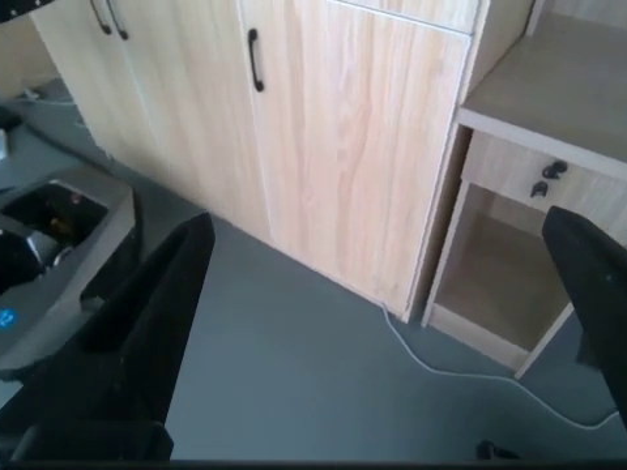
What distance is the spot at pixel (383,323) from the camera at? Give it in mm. 1185 mm.
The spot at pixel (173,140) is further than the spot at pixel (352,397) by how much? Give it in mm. 192 mm.
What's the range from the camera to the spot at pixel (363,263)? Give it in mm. 1094 mm.
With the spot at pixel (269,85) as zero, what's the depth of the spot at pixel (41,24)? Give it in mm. 351 mm.
